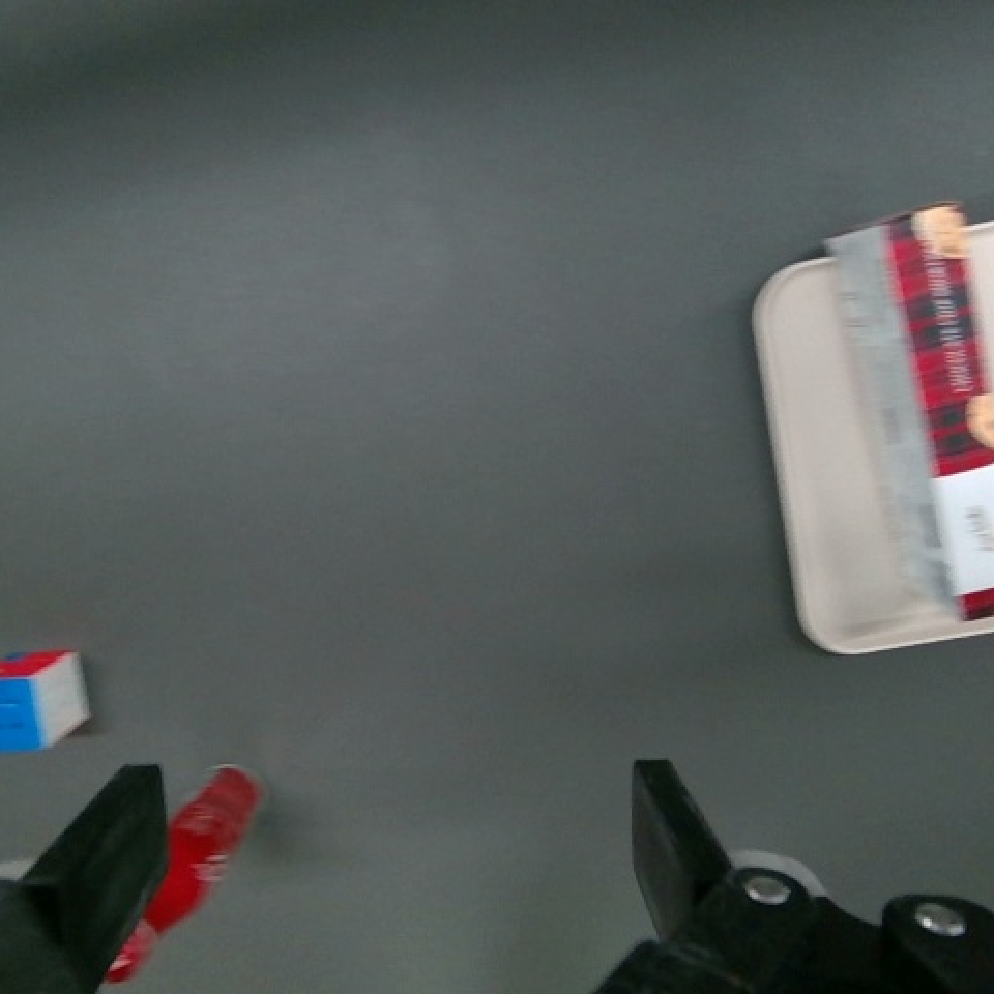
(1) Side of the box located at <903, 268> with respect to the end effector: left or right?
Solution: right
(2) Along the gripper's forward direction, how far do the fingertips have left to the box located at <903, 268>, in millimeters? Just the number.
Solution: 308
(3) From the camera's perspective on the wrist, up or down to point at the box located at <903, 268>?
Solution: up
